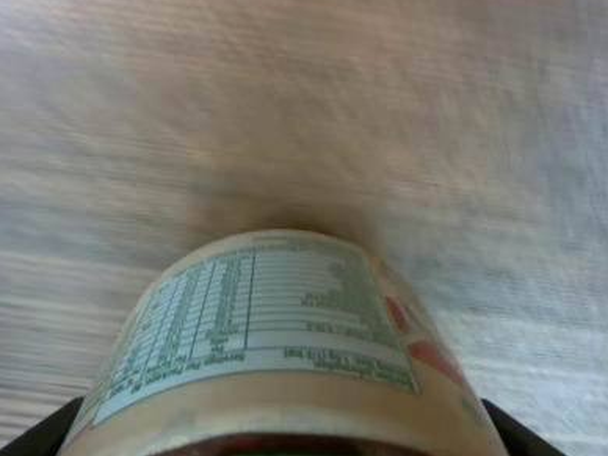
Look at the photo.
**Of the point at column 110, row 392 and the point at column 282, row 140, is the latter farther from the camera? Return a boolean.**
true

**What's the z-distance of the point at column 403, row 97 from the camera? (Unit: inches)**
4.2

**Measure the point at column 535, row 209 to the point at column 461, row 132, straight line. (Unit: inches)**
1.0

**Relative to the camera, is the point at column 461, row 132 farther off than the point at column 510, row 437? Return a boolean.**
true

**Is the point at column 364, row 422 more in the foreground than the point at column 535, row 209? Return a boolean.**
true

